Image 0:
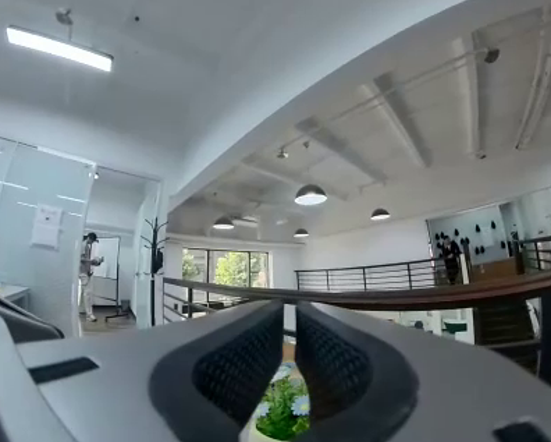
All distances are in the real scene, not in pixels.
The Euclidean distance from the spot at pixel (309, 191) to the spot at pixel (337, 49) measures 231 centimeters.
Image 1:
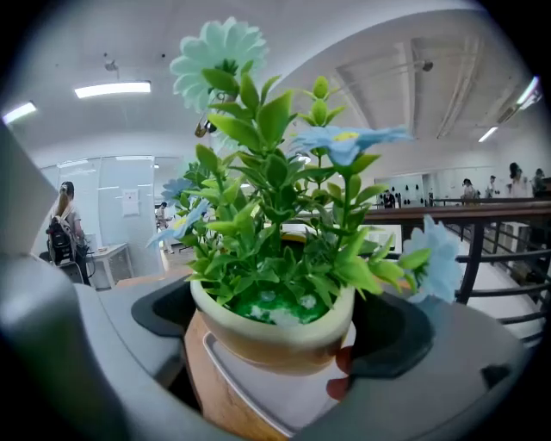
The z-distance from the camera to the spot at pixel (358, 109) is 270 centimeters.
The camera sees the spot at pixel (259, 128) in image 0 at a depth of 159 centimeters.
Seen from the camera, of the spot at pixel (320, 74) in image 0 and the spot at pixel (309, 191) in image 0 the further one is the spot at pixel (309, 191) in image 0.
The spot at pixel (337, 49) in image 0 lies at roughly 103 centimeters from the camera.
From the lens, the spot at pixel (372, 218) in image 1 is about 60 centimeters away.
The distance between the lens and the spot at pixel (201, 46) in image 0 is 216 centimeters.
